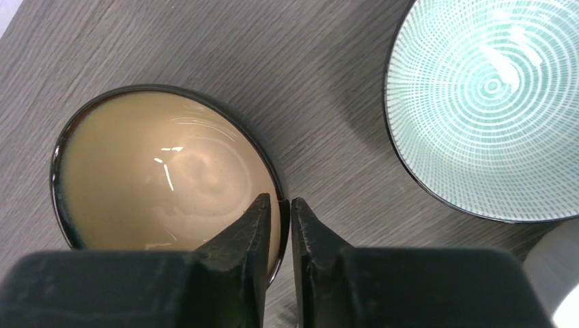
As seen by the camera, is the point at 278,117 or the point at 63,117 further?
the point at 63,117

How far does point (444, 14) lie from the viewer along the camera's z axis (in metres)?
0.128

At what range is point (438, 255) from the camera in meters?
0.034

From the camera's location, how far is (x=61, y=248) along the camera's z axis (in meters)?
0.249

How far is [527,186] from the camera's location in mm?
129

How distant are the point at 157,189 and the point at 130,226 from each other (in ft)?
0.086

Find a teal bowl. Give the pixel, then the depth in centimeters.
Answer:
[491, 102], 14.9 centimeters

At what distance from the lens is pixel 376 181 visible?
18.5 cm

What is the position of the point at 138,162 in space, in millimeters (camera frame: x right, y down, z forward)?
(-85, -3, 170)

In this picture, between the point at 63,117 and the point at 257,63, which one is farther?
the point at 63,117

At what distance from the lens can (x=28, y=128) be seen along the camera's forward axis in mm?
221

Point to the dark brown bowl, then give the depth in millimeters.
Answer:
[164,178], 180 millimeters

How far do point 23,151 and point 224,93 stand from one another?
6.85 inches

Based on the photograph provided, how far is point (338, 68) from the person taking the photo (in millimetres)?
171

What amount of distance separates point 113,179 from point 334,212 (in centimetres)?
13.4

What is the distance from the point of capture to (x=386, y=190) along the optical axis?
0.185 metres

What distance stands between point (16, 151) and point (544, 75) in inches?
13.66

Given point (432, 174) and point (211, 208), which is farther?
point (211, 208)

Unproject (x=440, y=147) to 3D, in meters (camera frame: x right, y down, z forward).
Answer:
(0.077, -0.010, 0.147)
